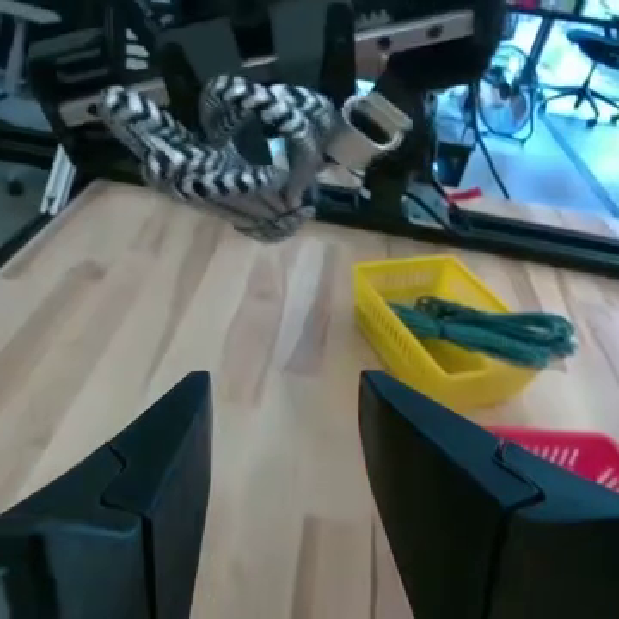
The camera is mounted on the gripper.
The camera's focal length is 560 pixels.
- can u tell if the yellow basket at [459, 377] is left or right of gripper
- right
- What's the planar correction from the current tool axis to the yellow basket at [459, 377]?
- right: 14.4 centimeters and down: 13.3 centimeters
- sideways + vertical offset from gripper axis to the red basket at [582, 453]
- right: 21.0 centimeters and down: 16.2 centimeters
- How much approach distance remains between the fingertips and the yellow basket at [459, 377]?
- 26.3 centimeters
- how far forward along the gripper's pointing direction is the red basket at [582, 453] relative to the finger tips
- 21.1 centimeters
